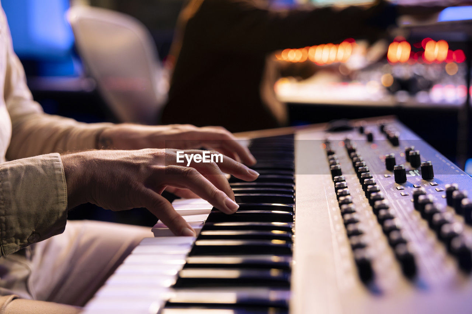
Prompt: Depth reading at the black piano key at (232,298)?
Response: 36.9 cm or so.

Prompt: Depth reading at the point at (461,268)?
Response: 35.6 cm or so.

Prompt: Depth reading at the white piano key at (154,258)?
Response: 42.0 cm or so.

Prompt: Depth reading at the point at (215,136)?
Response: 62.1 cm or so.

